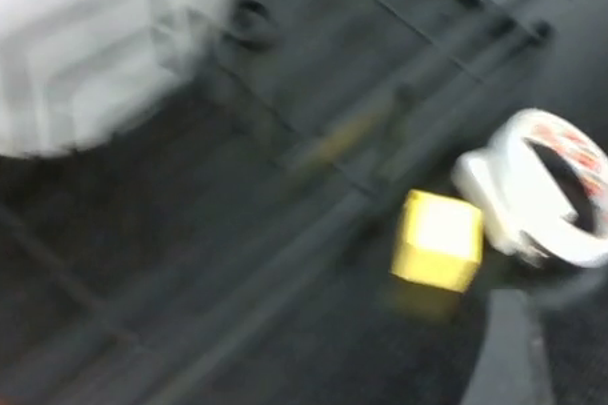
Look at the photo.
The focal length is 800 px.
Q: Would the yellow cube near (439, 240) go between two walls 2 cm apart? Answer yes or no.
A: no
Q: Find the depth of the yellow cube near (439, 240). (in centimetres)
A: 46.4 cm
